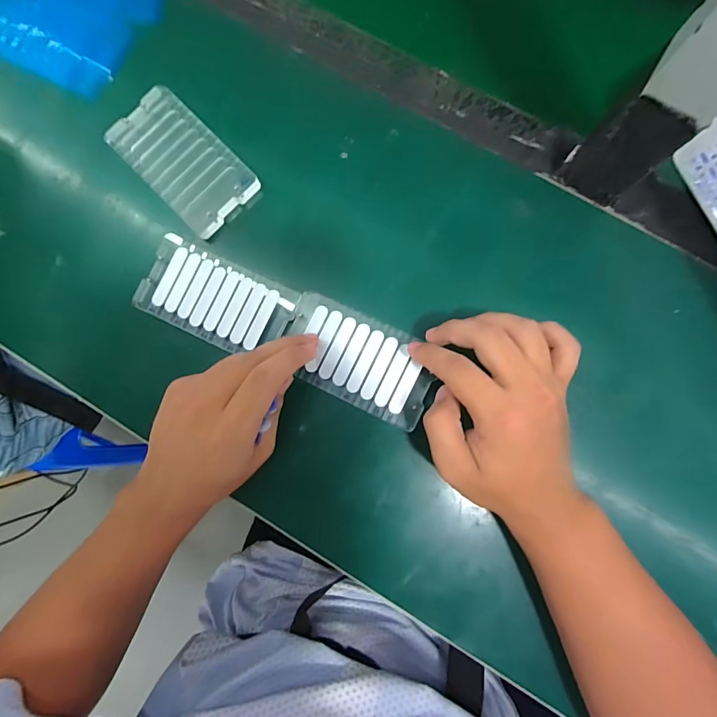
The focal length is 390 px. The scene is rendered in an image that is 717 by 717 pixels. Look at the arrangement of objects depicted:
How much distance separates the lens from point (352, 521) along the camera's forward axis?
0.301 meters

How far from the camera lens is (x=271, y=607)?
1.211ft

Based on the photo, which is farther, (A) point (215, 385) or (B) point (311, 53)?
(B) point (311, 53)

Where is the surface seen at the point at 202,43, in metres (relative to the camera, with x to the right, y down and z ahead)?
(-0.138, -0.280, 0.344)

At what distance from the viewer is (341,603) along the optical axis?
1.206 feet

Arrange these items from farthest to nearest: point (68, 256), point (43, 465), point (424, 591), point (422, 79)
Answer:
point (43, 465) → point (68, 256) → point (422, 79) → point (424, 591)

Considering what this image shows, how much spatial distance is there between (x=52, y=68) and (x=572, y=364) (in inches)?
19.37

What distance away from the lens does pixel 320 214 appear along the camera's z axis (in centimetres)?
32.2

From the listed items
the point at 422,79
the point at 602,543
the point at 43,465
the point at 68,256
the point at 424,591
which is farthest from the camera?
the point at 43,465

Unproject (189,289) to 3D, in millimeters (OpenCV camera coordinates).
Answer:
(-136, -56, 312)

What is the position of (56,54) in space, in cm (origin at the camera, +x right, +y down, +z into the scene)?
(-26.8, -27.0, 34.3)

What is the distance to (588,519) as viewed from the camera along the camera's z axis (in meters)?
0.241

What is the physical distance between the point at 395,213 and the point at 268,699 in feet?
1.239

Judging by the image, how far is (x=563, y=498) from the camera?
24.2 centimetres

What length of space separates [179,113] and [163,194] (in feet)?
0.232

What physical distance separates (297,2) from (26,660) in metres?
0.543

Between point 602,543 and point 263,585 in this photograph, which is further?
point 263,585

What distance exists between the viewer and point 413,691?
29.3 cm

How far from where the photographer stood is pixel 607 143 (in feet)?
0.843

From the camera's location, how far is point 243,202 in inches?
12.76

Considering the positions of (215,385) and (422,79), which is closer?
(215,385)

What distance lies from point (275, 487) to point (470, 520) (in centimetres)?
15.2

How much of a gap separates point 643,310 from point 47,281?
1.835ft
